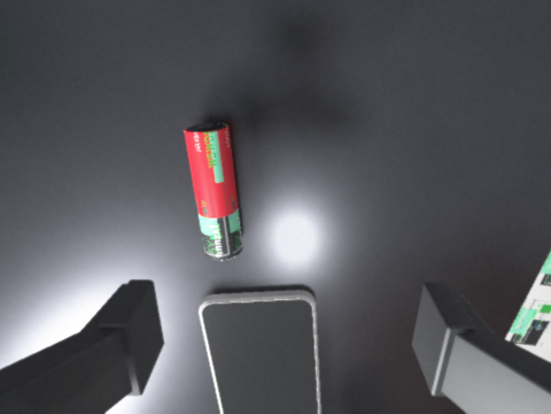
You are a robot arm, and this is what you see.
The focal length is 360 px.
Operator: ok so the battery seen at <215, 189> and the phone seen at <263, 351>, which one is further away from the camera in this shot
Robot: The phone.
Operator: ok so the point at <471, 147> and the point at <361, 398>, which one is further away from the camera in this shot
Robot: The point at <361, 398>.
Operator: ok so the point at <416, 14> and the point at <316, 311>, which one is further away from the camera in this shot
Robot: The point at <316, 311>.
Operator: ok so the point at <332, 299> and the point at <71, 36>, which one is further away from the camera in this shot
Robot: The point at <332, 299>.
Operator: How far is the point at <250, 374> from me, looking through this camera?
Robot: 25.2 cm.
